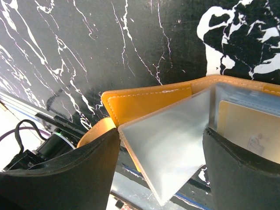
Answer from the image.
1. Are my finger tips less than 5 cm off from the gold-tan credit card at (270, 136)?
no
